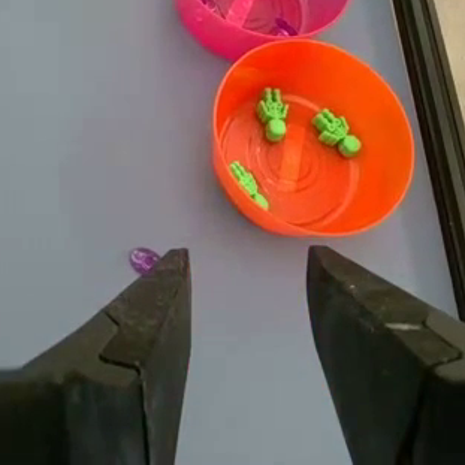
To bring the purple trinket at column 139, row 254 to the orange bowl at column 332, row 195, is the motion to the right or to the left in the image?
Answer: Right
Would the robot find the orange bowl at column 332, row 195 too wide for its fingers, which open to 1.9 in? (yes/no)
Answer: Yes
